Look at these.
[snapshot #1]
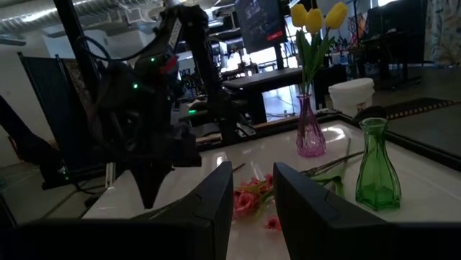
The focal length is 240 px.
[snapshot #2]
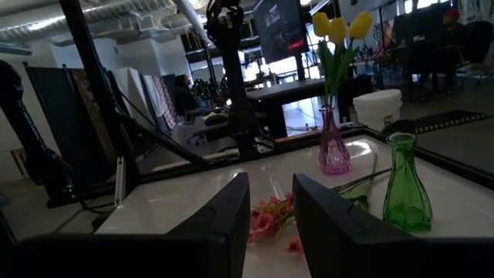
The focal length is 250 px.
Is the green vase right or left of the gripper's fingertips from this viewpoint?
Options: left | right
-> right
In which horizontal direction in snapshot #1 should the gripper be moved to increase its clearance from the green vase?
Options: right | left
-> left
